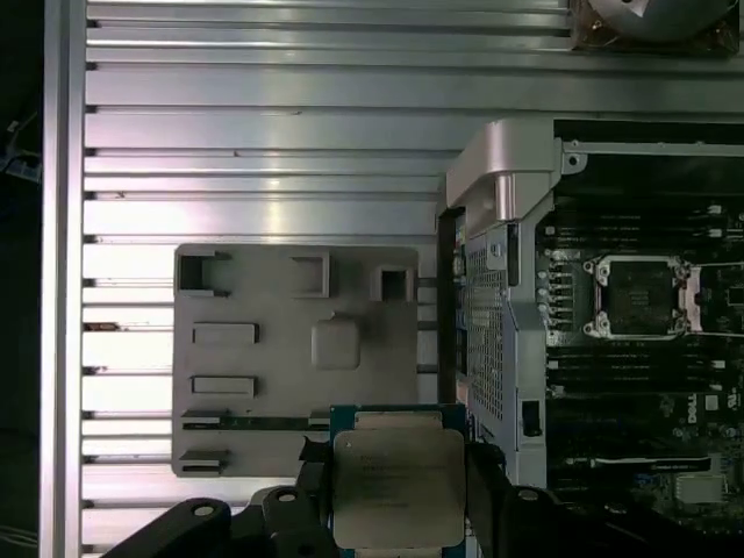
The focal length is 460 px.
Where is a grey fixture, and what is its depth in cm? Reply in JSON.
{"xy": [297, 350], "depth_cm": 41.2}
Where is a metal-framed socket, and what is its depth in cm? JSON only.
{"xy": [638, 297], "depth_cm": 41.0}
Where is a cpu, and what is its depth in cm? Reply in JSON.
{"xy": [398, 486], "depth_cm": 14.9}
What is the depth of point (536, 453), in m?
0.25
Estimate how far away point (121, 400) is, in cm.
41.2
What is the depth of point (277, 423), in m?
0.41
